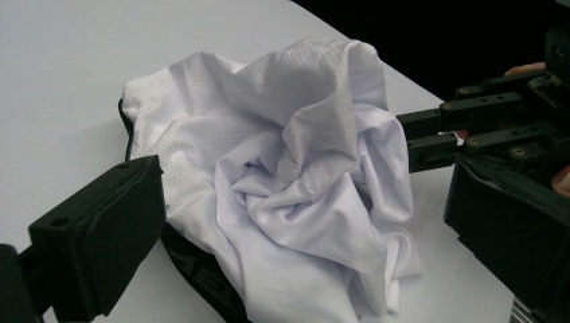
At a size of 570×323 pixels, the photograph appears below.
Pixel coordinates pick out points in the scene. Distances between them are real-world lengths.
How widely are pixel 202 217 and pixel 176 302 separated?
0.047 m

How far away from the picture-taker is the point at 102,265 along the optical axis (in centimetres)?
6.1

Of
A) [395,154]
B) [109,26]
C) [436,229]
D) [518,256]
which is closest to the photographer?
[518,256]

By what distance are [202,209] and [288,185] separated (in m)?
0.044

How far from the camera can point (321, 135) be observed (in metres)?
0.134

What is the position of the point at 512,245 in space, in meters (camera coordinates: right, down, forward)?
(0.051, 0.019, 0.065)

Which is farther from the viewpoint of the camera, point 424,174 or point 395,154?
point 424,174

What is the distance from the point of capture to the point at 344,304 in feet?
0.447

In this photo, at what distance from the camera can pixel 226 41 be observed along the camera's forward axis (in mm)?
357

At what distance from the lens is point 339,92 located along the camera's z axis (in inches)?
4.65

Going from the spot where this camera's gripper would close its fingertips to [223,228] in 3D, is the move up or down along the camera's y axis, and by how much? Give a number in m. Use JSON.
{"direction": "down", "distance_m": 0.025}

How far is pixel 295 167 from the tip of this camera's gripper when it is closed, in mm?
31

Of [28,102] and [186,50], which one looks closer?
[28,102]

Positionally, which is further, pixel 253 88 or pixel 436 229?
pixel 436 229

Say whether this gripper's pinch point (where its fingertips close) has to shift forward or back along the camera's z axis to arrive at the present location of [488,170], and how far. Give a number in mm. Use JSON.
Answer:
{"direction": "back", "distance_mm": 37}

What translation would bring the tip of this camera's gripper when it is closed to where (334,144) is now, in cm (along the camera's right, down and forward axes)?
(1.3, -1.5, 2.1)

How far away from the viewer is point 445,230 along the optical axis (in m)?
0.251

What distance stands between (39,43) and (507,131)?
14.03 inches

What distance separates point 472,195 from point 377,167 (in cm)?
9.4

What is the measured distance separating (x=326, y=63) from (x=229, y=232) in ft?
0.289

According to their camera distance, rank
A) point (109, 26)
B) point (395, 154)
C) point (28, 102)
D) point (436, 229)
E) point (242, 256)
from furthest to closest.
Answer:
point (109, 26) → point (436, 229) → point (28, 102) → point (395, 154) → point (242, 256)

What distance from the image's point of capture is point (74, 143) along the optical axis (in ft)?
0.624

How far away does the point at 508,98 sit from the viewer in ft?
0.639

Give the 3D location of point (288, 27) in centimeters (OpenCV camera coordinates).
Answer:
(0.6, -20.9, 45.5)

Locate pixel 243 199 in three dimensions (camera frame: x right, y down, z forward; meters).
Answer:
(-0.022, 0.021, 0.158)

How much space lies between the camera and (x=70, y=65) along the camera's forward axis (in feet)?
0.785

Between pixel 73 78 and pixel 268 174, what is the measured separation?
185mm
